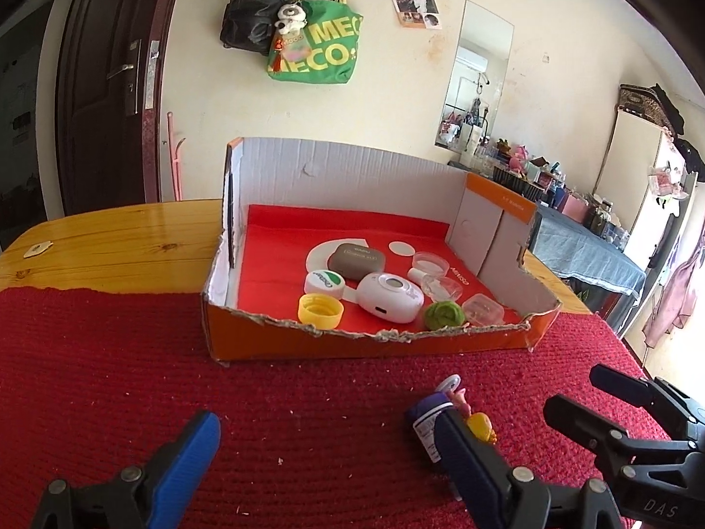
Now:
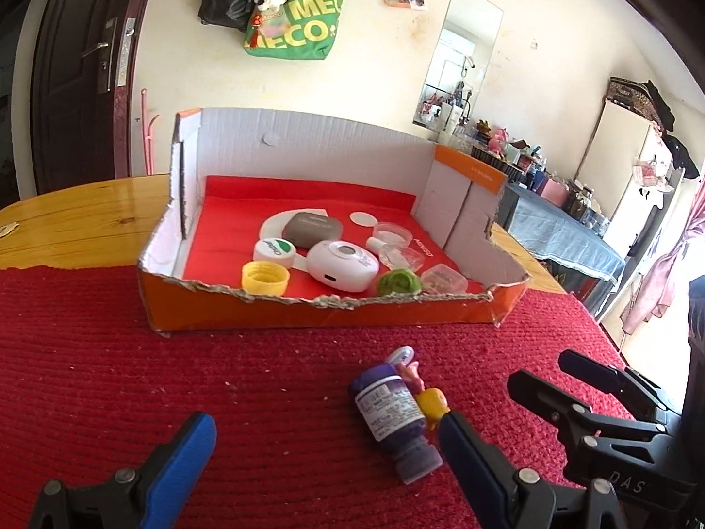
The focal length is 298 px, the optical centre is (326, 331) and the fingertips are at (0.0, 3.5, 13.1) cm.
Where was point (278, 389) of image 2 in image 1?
[339, 417]
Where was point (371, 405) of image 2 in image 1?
[428, 430]
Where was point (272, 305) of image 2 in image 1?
[337, 339]
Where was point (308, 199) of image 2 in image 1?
[348, 229]
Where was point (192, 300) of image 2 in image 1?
[258, 333]
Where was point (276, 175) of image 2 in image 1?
[316, 205]
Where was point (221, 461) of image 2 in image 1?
[288, 485]
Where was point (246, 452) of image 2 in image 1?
[312, 476]
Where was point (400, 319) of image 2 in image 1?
[446, 348]
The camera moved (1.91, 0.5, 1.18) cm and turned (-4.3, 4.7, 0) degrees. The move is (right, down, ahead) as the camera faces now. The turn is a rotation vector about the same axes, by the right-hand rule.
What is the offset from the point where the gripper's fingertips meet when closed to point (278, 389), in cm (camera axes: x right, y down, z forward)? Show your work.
In image 1: (339, 417)
Lens distortion: small
Without the rotation = (339, 417) rotated by (4.3, -4.7, 0) degrees = (315, 393)
Disparity in x = 315 − 278 = 37 px
Pixels from centre = 315 − 326 = -11 px
Depth = (focal length × move right − pixels from centre × move ahead) ÷ disparity = (298 × 1.91 − (-11) × 1.18) ÷ 37 = (569.18 − (-12.98)) ÷ 37 = 582.16 ÷ 37 = 15.7 cm
Right of the camera = (x − centre x) × depth ÷ focal length = (278 − 326) × 15.7 ÷ 298 = -2.5 cm
Down from the camera = (y − centre y) × depth ÷ focal length = (389 − 331) × 15.7 ÷ 298 = 3.1 cm
From the fingertips = (right, down, depth) − fingertips = (-2.5, 3.1, 15.7) − (0.0, 3.5, 13.1) = (-2.5, -0.4, 2.6) cm
Between the fingers? no
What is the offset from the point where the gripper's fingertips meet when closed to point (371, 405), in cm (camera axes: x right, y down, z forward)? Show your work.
In image 1: (428, 430)
Lens distortion: too large to triangulate
Depth ≈ 13.4 cm
Right of the camera = (x − centre x) × depth ÷ focal length = (371 − 326) × 13.4 ÷ 298 = 2.0 cm
Down from the camera = (y − centre y) × depth ÷ focal length = (405 − 331) × 13.4 ÷ 298 = 3.3 cm
From the fingertips = (right, down, depth) − fingertips = (2.0, 3.3, 13.4) − (0.0, 3.5, 13.1) = (2.0, -0.2, 0.3) cm
Between the fingers? maybe
